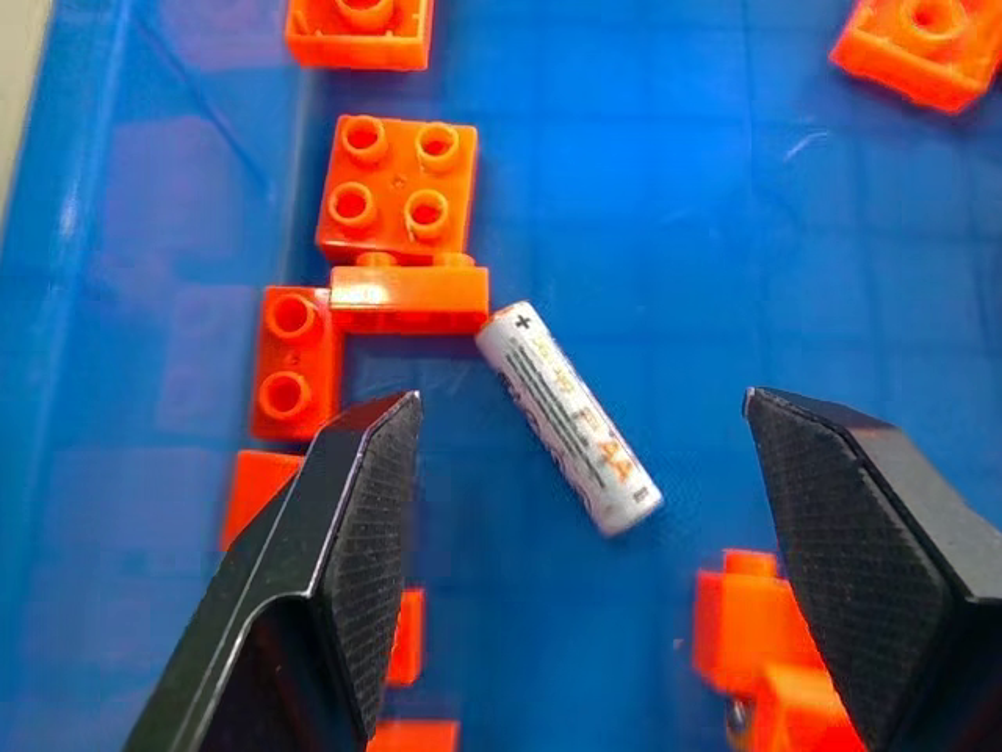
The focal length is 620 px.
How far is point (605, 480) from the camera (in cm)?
12.1
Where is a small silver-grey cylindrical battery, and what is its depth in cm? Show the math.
Location: (569, 420)
Edges: (493, 313), (637, 522)
Size in pixels = sqrt((637 - 493)^2 + (522 - 313)^2) = 254 px
Real size: about 5.1 cm
Depth = focal length * real size / size in pixels = 620 * 5.1 / 254 = 12.4 cm
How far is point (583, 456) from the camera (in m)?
0.122
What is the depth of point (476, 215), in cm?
14.5
